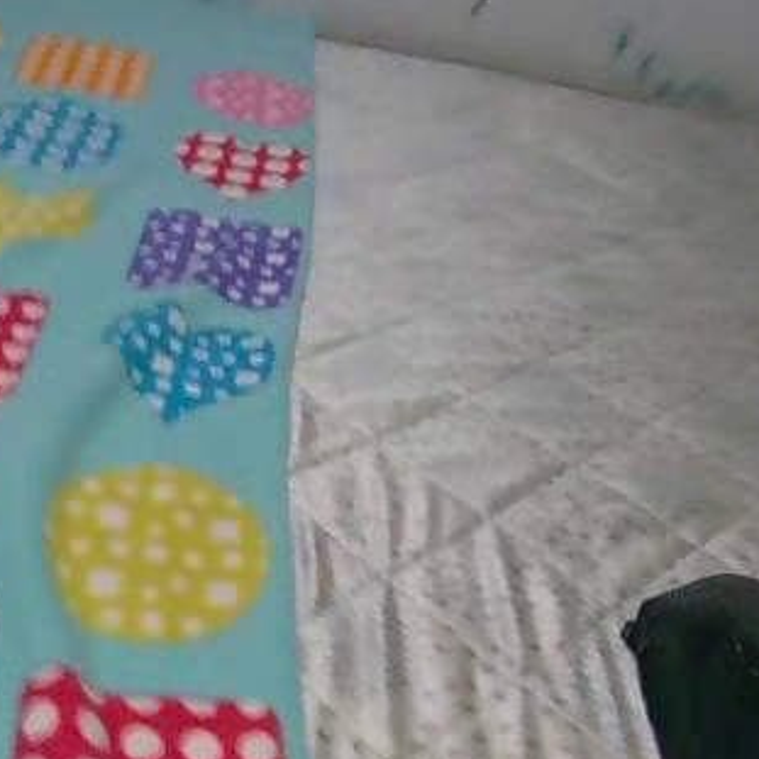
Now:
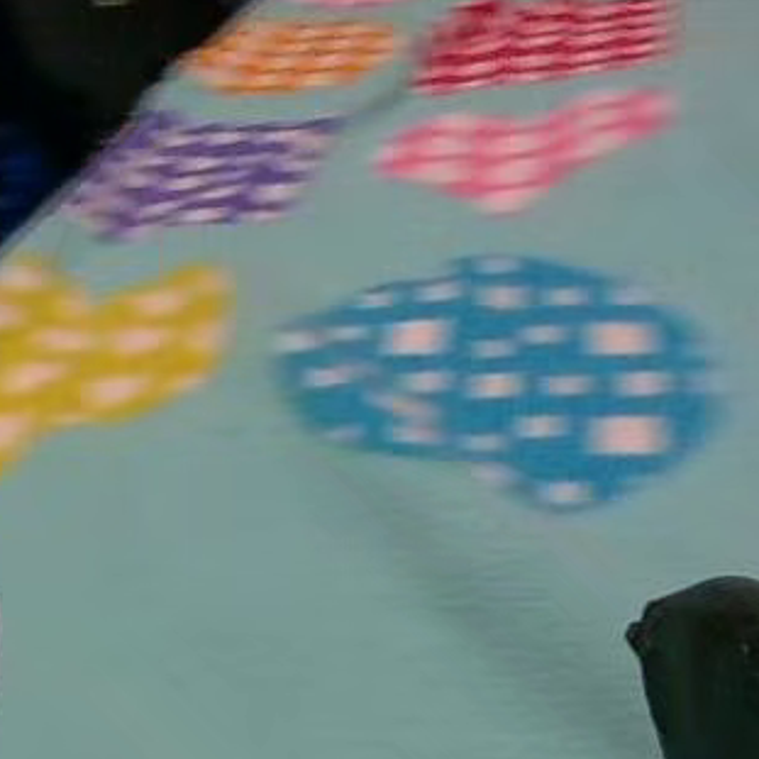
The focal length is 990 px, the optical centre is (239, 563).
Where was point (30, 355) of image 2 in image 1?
out of view
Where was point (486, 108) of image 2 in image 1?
out of view
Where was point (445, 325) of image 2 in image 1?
out of view
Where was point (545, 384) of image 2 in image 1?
out of view
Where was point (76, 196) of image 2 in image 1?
out of view
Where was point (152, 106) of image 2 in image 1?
out of view
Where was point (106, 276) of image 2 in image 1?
out of view
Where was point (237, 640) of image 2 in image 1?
out of view
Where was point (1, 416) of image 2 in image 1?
out of view
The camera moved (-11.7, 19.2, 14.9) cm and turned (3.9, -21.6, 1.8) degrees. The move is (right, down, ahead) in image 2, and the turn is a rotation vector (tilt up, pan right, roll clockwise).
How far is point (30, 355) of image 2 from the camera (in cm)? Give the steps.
Same point in image 1: out of view, so can't triangulate
Estimated depth ~ 35.3 cm
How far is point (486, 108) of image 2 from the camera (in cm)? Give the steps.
Same point in image 1: out of view, so can't triangulate
Estimated depth ~ 48.7 cm
